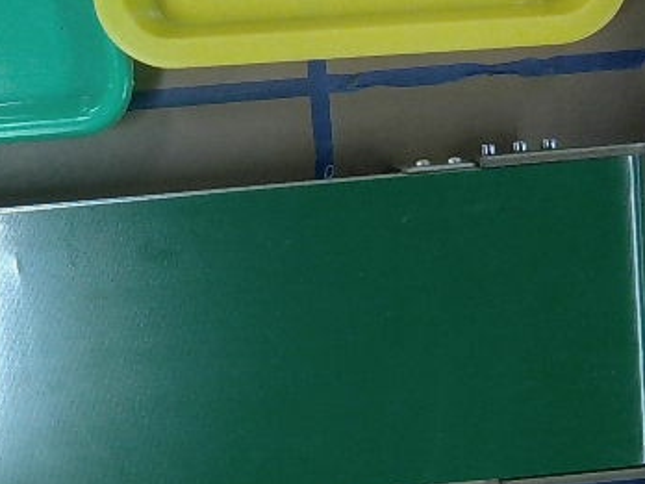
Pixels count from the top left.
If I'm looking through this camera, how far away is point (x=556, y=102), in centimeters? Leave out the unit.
45.7

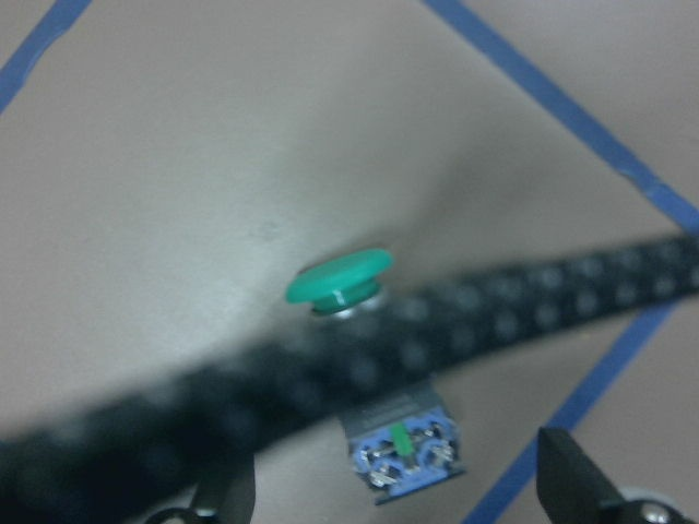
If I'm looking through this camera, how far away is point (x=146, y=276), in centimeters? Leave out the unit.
18.9

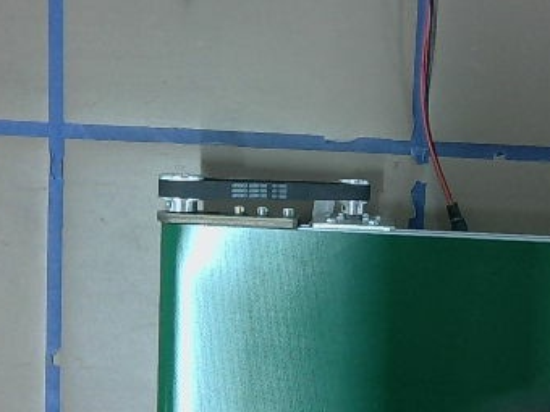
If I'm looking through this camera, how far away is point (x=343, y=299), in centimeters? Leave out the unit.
43.1

